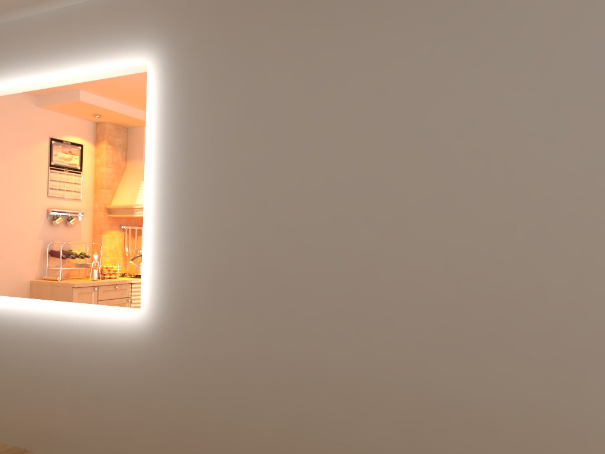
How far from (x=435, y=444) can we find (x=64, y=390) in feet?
7.05

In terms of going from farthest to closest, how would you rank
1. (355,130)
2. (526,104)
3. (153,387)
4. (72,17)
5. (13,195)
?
(13,195) → (72,17) → (153,387) → (355,130) → (526,104)

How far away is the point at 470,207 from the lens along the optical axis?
6.92 feet

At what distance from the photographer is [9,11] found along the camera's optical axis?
129 inches

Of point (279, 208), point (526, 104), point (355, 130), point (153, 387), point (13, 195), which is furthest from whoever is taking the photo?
point (13, 195)

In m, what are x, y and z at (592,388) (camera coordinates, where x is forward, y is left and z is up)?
(1.90, -1.05, -0.59)

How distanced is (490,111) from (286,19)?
1070 millimetres

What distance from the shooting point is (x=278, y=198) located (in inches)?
98.3

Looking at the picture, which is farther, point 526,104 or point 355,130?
point 355,130

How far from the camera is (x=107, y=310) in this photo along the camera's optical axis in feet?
9.66

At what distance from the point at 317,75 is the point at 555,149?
1.07m

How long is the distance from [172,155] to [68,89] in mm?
2796

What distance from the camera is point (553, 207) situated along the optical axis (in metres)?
1.98

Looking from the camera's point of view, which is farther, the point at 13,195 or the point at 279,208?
the point at 13,195

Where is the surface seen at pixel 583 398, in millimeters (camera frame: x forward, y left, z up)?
(1911, -1025, -624)

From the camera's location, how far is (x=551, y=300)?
1969mm

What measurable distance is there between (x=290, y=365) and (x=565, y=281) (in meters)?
1.22

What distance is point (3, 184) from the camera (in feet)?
16.1

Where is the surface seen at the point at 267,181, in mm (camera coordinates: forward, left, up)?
(2526, 169, 218)

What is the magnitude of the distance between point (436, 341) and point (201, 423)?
50.3 inches

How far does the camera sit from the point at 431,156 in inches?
86.1

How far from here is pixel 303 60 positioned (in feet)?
8.09
